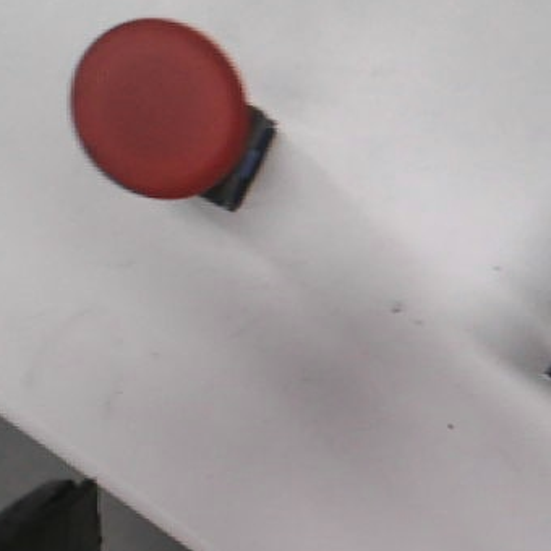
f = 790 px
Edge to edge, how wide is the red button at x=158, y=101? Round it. 4 cm.
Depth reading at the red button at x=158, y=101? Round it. 17 cm.
